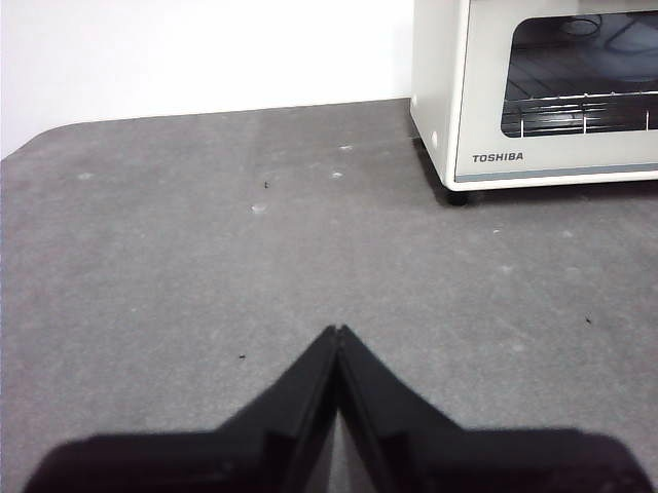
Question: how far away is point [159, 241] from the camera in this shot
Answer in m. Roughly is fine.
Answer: Somewhere near 0.40 m.

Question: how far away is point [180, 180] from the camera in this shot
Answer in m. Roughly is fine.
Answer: Somewhere near 0.51 m.

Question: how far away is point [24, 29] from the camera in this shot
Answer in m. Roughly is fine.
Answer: Somewhere near 0.63 m.

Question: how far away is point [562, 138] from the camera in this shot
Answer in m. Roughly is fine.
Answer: Somewhere near 0.37 m.

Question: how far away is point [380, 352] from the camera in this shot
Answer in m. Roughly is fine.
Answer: Somewhere near 0.28 m.

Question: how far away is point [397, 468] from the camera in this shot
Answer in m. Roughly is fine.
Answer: Somewhere near 0.06 m.

